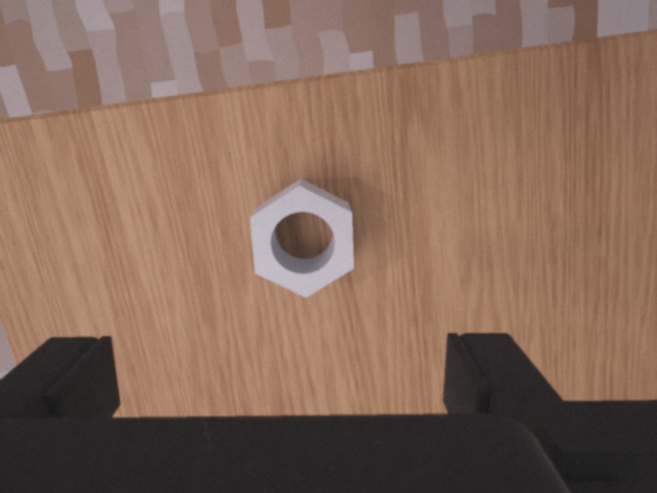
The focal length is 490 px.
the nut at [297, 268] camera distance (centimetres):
19.7
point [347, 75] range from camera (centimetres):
19.2
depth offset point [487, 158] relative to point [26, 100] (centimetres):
-80.7
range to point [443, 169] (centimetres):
20.2
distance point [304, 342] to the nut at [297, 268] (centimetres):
4.2
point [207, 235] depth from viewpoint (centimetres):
20.8
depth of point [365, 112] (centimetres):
19.6
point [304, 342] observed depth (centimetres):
22.2
